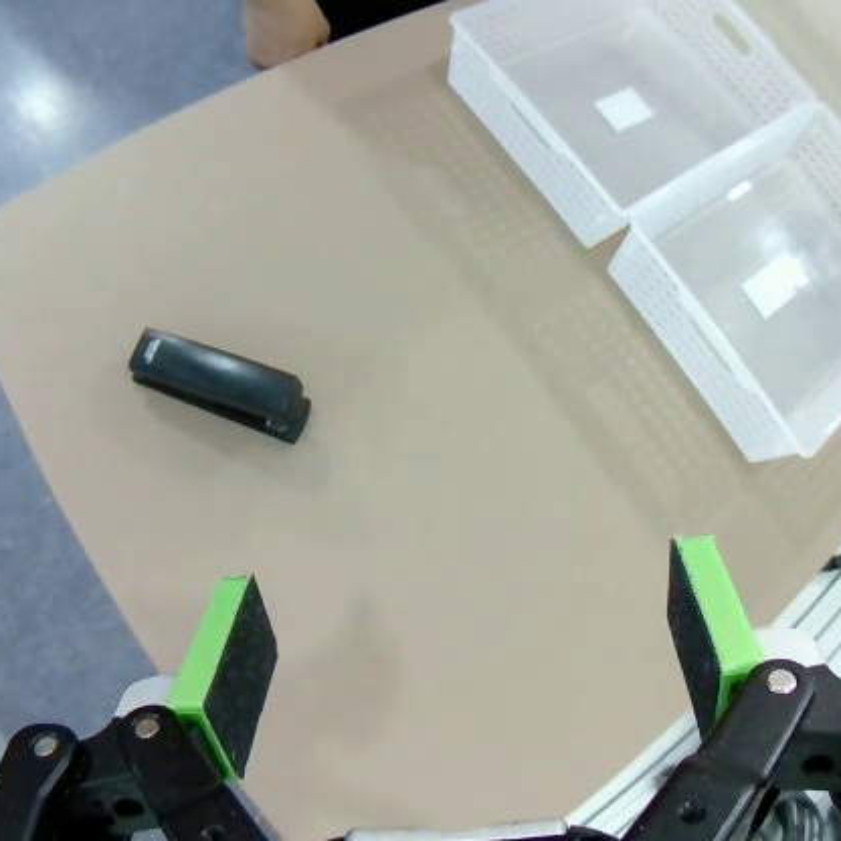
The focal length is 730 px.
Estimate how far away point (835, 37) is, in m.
0.74
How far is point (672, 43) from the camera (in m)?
0.67
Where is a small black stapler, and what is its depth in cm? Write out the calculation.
Location: (253, 395)
Edge pixels: (136, 348), (307, 415)
Size in the image = sqrt((307 - 136)^2 + (415 - 348)^2) = 184 px
True size: about 11.9 cm
Depth = focal length * true size / size in the image = 730 * 11.9 / 184 = 47.2 cm
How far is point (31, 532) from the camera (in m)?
1.25
